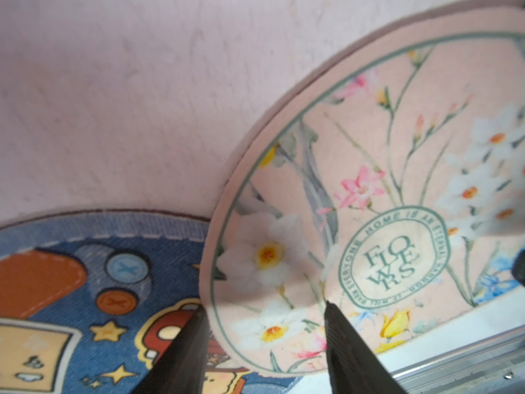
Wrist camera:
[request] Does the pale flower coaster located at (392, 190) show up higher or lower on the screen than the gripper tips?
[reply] The pale flower coaster located at (392, 190) is higher in the image.
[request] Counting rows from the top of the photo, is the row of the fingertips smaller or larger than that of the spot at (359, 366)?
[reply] The row number is smaller for the fingertips.
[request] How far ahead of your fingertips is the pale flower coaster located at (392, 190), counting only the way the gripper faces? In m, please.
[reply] 0.015 metres ahead.
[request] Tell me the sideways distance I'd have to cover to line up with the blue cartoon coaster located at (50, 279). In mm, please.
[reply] 71 millimetres left, approximately.
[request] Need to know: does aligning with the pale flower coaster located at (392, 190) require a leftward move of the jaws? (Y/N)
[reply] N
